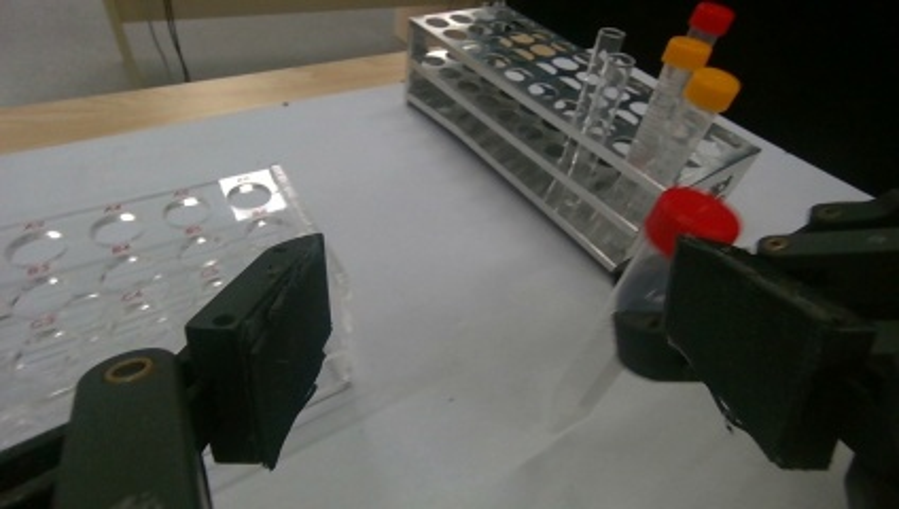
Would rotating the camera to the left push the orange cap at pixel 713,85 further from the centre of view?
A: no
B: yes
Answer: B
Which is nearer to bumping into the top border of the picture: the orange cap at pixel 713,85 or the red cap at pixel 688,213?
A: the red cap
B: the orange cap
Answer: B
